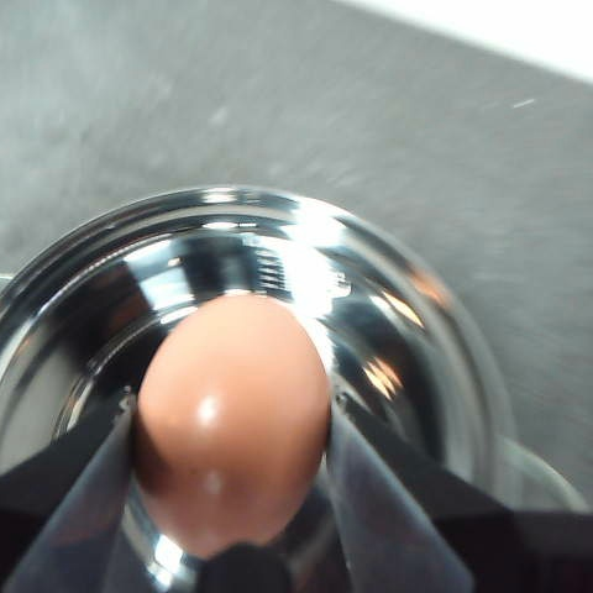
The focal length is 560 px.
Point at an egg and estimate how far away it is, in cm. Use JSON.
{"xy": [231, 429], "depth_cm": 10.5}
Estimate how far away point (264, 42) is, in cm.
53.3
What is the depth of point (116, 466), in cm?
10.7
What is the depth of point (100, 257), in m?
0.273
